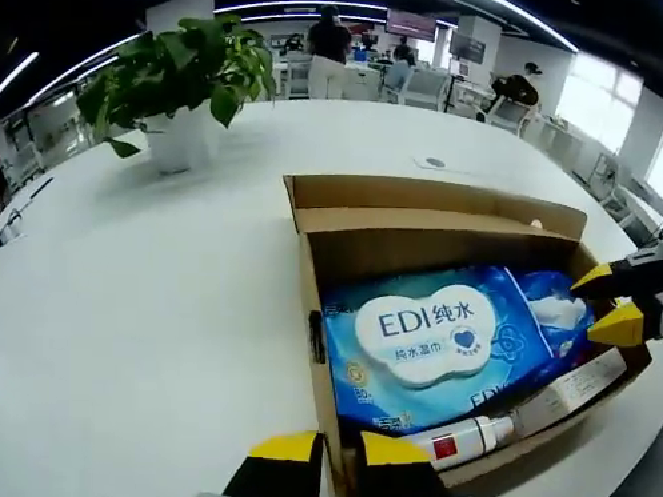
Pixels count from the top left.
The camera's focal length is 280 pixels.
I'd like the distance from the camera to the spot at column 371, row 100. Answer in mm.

approximately 2754 millimeters

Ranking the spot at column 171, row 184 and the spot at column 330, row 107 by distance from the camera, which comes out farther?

the spot at column 330, row 107

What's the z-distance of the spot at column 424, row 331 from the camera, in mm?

approximately 183 millimeters

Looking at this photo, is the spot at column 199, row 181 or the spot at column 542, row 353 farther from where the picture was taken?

the spot at column 199, row 181

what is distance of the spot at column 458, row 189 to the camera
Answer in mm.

approximately 347 millimeters

